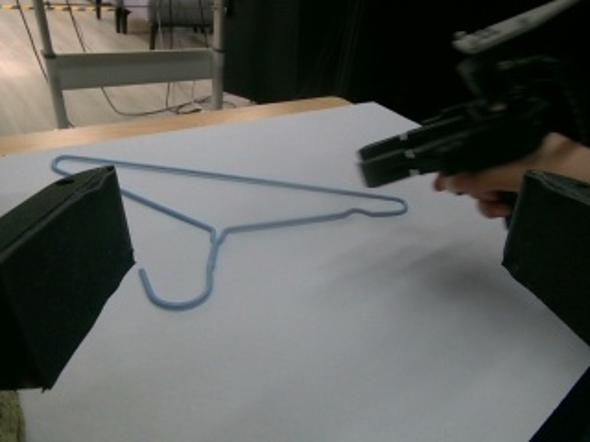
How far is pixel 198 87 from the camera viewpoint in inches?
104.64

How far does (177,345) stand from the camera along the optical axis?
266 mm

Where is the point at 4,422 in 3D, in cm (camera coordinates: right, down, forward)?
(-13.2, 9.2, 18.0)

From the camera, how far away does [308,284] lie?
1.089 ft

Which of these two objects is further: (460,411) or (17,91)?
(17,91)

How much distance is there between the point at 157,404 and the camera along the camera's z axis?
0.23 m

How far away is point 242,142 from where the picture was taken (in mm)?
540

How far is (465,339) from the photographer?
306 mm

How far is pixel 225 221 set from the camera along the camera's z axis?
1.275 ft

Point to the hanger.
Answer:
(216,236)

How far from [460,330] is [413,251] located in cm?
9.7

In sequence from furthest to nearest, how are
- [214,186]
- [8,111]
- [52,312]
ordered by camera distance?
[8,111] → [214,186] → [52,312]

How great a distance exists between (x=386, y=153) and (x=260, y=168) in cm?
20.2

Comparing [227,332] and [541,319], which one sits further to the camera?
[541,319]

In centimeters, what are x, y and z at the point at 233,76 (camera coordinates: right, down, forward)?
(-36.1, -84.7, 233.8)

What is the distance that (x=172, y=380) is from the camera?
244mm

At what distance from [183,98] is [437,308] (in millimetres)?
2409

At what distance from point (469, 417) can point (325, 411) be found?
9.4 centimetres
